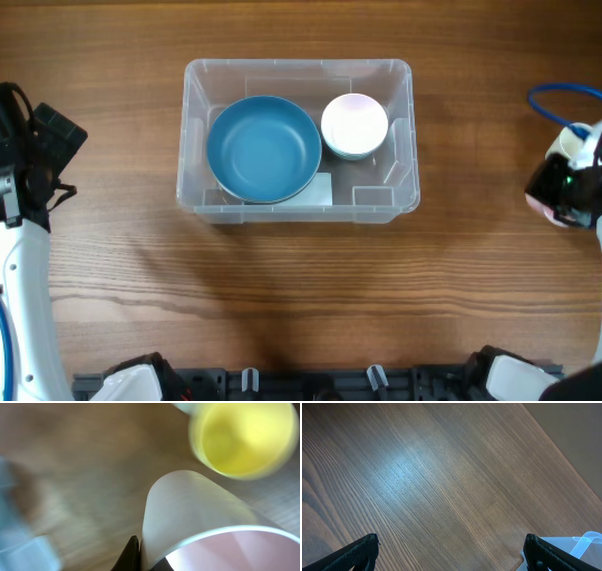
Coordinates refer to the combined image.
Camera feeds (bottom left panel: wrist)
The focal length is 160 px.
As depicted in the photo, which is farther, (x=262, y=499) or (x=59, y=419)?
(x=59, y=419)

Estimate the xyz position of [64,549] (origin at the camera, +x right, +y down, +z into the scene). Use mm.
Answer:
(-148, 109, 272)

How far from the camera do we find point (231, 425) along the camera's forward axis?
0.20 meters

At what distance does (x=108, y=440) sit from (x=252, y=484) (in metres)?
0.21

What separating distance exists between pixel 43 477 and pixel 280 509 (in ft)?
1.18

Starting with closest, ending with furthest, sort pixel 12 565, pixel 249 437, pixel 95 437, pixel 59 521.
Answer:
pixel 249 437, pixel 95 437, pixel 59 521, pixel 12 565

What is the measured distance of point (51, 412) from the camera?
253 millimetres

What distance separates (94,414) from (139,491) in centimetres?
13.8

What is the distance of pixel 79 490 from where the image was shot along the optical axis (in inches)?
10.13

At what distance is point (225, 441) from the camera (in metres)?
0.21

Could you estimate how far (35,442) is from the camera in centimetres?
26.2

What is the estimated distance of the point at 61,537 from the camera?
27.1cm

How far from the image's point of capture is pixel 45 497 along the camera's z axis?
0.881ft

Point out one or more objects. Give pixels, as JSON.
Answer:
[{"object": "pink cup", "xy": [196, 514]}]

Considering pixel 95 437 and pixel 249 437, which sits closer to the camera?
pixel 249 437

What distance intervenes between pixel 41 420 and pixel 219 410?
27.0 centimetres

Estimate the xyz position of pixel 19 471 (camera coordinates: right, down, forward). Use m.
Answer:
(-0.230, -0.026, 0.272)

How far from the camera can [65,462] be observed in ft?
0.84
